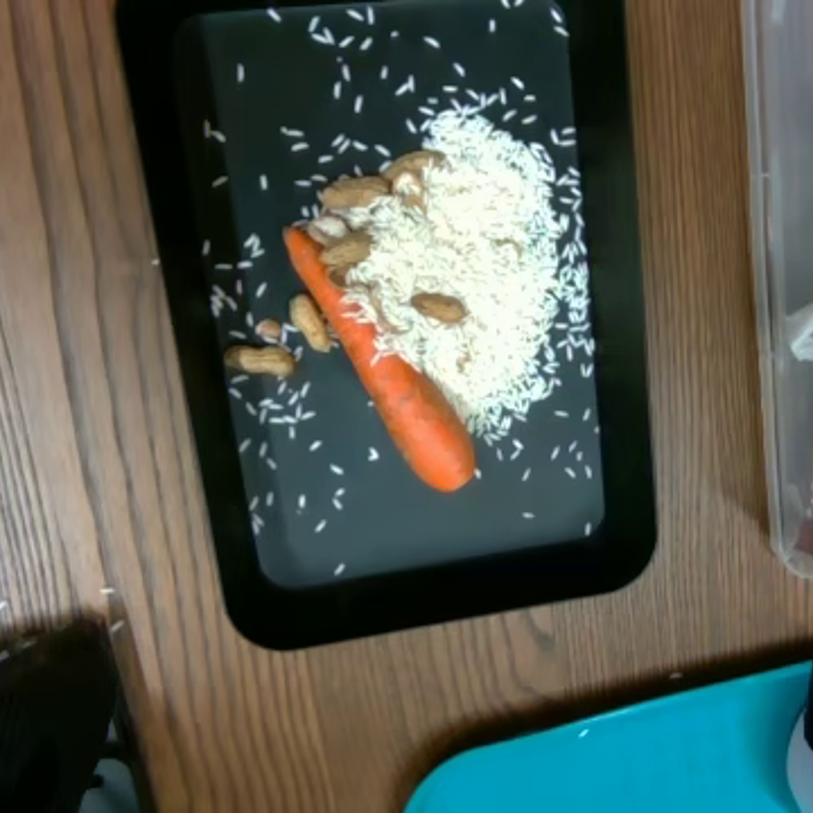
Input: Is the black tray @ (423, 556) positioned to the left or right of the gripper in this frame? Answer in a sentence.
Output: That's left.
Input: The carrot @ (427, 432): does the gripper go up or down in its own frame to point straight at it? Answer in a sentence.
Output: Move the gripper down.
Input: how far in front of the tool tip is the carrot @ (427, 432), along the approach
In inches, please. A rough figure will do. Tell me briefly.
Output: 8 inches along the approach axis.
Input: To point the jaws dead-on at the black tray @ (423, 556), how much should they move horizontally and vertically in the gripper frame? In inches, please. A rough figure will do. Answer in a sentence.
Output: Move 1 inch left and 6 inches down.
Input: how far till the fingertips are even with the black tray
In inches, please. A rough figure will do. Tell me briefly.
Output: 8 inches more.
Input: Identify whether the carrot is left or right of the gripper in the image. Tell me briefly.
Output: Left, no doubt.
